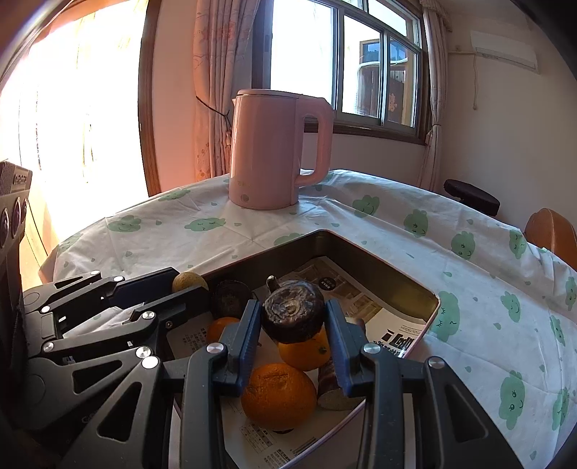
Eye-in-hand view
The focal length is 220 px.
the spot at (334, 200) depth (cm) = 39.8
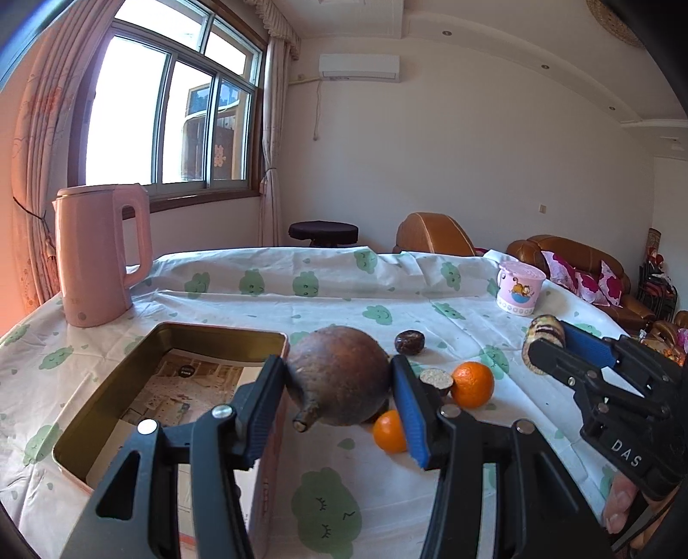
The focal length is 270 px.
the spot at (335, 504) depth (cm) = 13.2
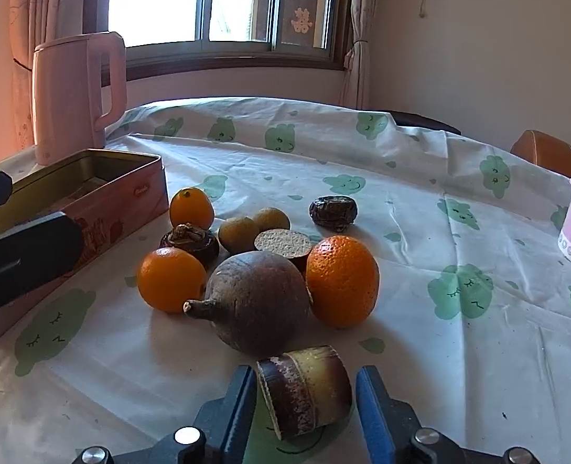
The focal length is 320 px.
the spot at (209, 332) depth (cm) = 15.7
